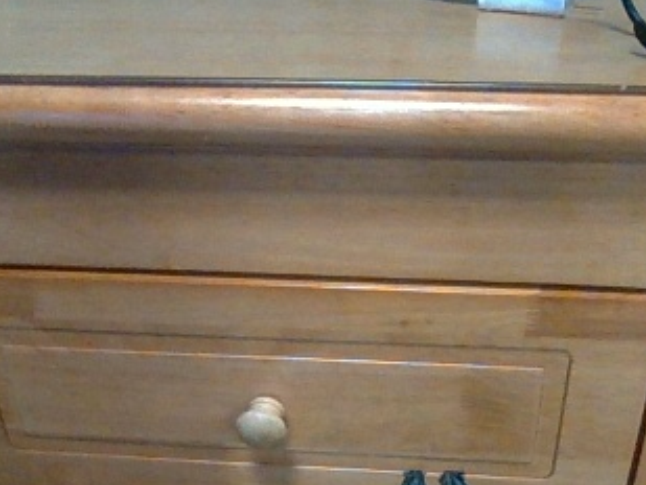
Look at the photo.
Prompt: How far is the point at (208,245) from where the picture was taken? No need to be exact.
Response: 38 cm

Prompt: What's the camera's distance to the point at (561,297)? No need to be exact.
Response: 37 cm

Prompt: Find the depth of the point at (605,95). No need to be exact.
Response: 32 cm

Prompt: how far past the point at (285,287) is the point at (128,469), depth-wise
No need to be exact.
Response: 7 cm

Prompt: camera to the point at (136,143) distance pls
No need to be exact.
Response: 35 cm

Prompt: Give the depth of the point at (542,24) relative to the camera. No need to be exact.
Response: 41 cm

